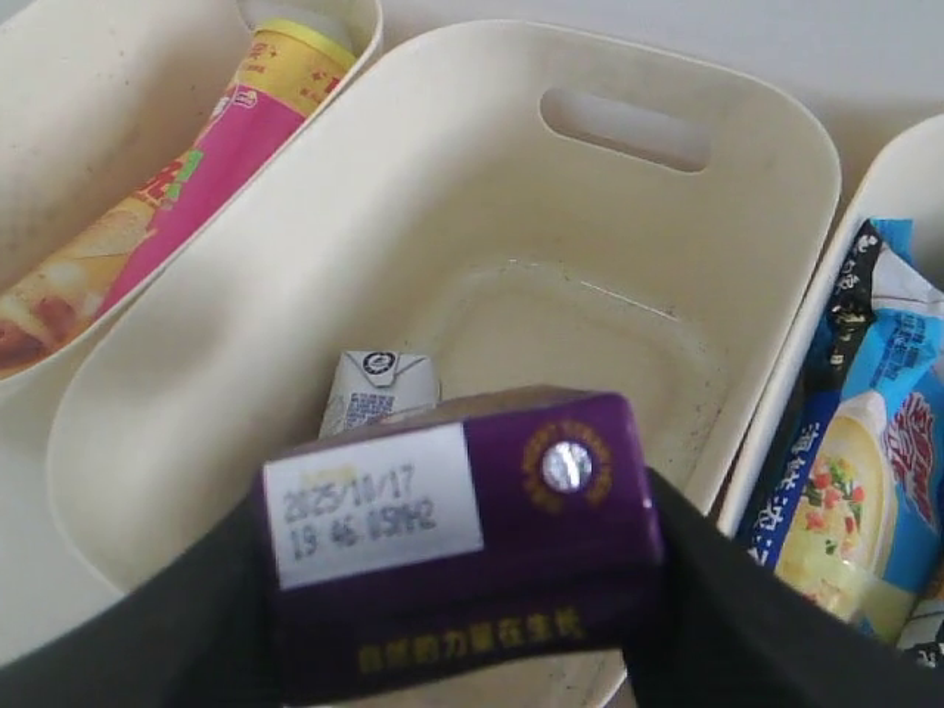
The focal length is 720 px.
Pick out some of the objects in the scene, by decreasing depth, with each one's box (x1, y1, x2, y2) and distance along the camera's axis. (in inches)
- beige plastic bin: [0, 0, 382, 662], 15.1 in
- beige plastic bin: [47, 22, 839, 707], 14.1 in
- pink yellow chip can: [0, 15, 355, 381], 12.5 in
- white small carton: [319, 351, 440, 437], 12.1 in
- beige plastic bin: [718, 115, 944, 532], 9.4 in
- blue food packet: [748, 220, 944, 642], 8.0 in

